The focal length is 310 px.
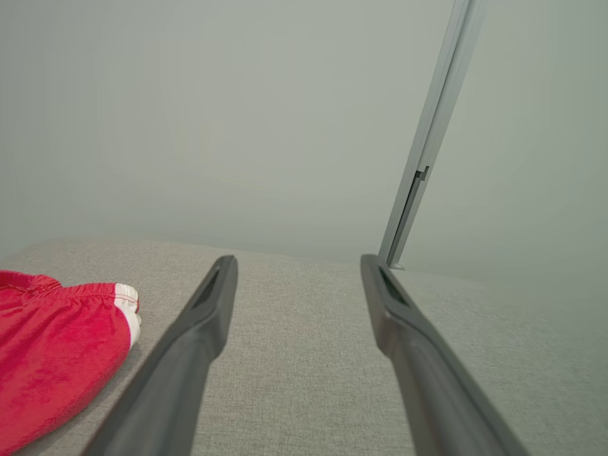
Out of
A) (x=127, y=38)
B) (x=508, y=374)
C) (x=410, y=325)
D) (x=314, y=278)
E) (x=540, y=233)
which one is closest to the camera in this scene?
(x=410, y=325)

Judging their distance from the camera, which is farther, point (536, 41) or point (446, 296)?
point (536, 41)

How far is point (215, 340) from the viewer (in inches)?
3.05

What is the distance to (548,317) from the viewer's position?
42.9cm

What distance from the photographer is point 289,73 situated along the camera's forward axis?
2.090 feet

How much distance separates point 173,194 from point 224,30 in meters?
0.354

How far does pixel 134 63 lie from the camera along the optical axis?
610 mm

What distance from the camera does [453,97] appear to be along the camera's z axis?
0.680 meters

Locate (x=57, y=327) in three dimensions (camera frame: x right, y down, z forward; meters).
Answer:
(-0.181, 0.073, 0.220)

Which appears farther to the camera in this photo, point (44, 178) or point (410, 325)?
point (44, 178)

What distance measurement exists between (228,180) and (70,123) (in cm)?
33.9

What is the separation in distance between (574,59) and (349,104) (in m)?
0.501

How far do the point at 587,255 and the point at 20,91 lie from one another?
4.689ft

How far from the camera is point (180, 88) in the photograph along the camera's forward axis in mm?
633

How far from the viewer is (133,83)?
62.3cm

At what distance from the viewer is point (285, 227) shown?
76.0 cm

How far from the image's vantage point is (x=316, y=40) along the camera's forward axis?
2.030ft

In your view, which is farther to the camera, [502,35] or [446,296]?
[502,35]

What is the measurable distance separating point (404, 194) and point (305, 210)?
243mm

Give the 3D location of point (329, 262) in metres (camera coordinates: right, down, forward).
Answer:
(0.039, 0.056, 0.493)

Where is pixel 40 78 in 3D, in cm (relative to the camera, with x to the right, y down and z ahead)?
(-52.4, -29.7, 60.6)

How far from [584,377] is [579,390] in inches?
1.14

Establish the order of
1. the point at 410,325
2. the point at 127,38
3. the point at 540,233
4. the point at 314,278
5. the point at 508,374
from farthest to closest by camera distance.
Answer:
the point at 540,233 → the point at 127,38 → the point at 314,278 → the point at 508,374 → the point at 410,325
